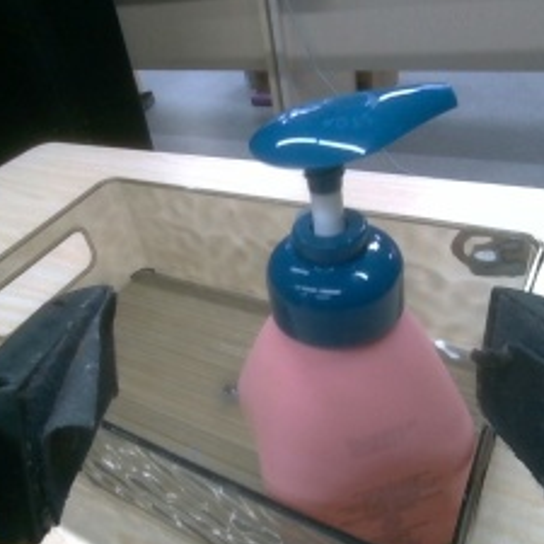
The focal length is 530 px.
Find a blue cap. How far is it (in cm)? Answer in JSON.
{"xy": [337, 274], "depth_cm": 13.5}
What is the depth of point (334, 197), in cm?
12.9
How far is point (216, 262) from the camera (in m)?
0.348
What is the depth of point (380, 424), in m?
0.145
